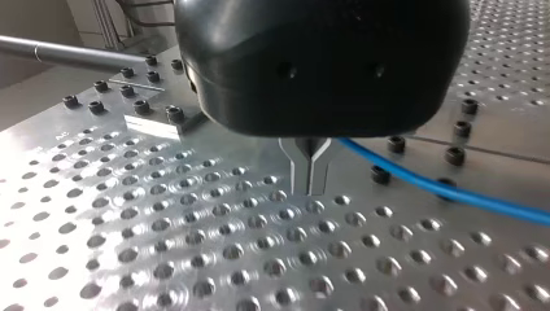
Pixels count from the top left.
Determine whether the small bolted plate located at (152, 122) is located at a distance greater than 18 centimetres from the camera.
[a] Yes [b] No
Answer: a
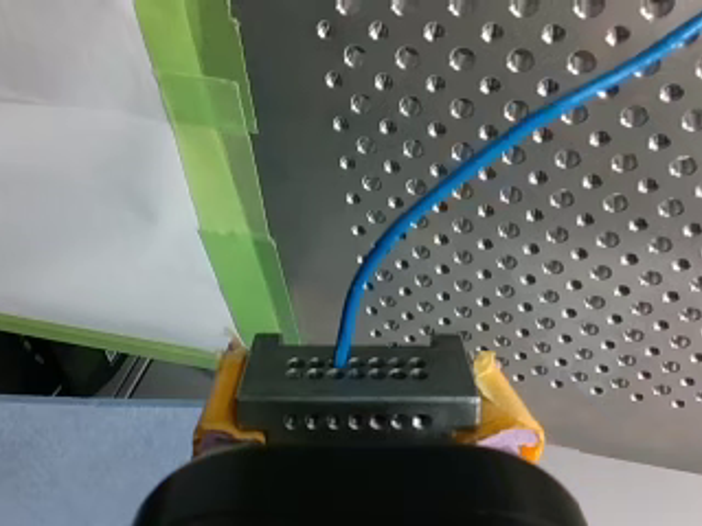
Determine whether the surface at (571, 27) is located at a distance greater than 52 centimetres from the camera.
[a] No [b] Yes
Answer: a
